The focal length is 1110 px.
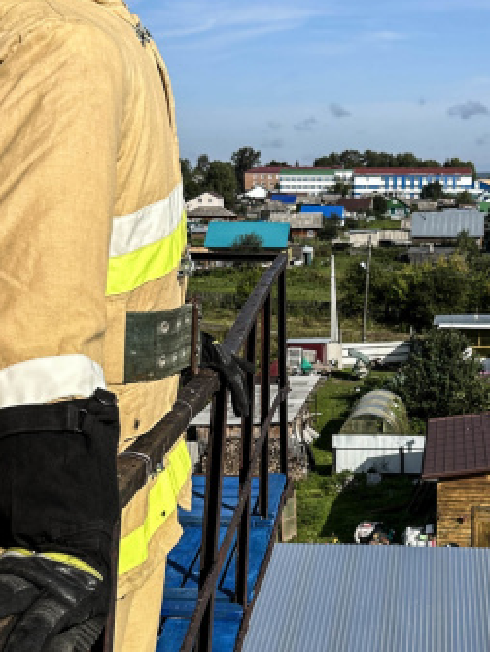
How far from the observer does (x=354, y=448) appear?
84.6 feet

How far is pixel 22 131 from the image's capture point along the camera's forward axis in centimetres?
166

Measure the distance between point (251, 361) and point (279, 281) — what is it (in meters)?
0.44

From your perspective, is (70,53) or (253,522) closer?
(70,53)

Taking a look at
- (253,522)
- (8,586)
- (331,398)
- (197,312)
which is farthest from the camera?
(331,398)

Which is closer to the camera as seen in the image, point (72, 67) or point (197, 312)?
point (72, 67)

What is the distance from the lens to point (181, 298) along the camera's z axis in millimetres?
2316

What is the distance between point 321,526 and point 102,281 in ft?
69.0

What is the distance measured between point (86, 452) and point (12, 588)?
0.24 meters

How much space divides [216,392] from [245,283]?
49.9 m

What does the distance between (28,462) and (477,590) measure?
26.1 feet

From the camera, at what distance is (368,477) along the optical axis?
82.9 feet

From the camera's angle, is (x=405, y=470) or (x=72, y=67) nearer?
(x=72, y=67)

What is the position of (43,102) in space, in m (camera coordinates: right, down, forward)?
(-0.29, -0.32, 1.67)

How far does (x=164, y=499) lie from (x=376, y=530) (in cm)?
1913

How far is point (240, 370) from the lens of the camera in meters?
2.79

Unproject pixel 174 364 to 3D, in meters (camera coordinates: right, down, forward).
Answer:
(-0.13, 0.08, 2.11)

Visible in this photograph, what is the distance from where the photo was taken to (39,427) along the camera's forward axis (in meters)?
1.51

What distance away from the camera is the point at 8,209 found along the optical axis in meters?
1.61

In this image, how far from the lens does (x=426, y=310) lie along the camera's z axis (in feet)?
159

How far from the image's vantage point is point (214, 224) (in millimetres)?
64767

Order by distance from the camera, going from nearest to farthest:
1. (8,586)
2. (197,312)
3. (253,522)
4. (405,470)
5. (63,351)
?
(8,586)
(63,351)
(197,312)
(253,522)
(405,470)

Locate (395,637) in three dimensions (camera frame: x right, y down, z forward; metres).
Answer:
(1.18, 2.44, 8.50)
